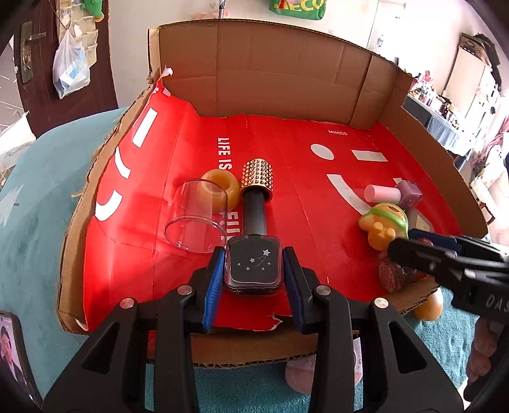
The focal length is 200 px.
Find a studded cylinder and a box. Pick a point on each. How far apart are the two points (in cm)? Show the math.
Studded cylinder: pixel (257, 172), depth ≈ 15.2 cm
Box: pixel (230, 66), depth ≈ 19.7 cm
Offset across the image ≈ 14.6 cm
Depth offset = 19.7 - 15.2 = 4.5 cm
Straight-line distance = √(offset across the image² + depth offset²) = √(14.6² + 4.5²) = 15.3 cm
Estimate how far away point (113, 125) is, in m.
0.232
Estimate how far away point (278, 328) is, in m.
0.094
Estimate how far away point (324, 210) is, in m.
0.166
